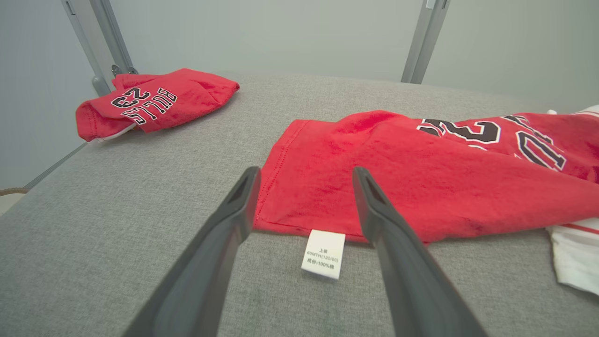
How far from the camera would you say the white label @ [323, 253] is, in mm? 160
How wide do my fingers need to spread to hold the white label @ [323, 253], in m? 0.03
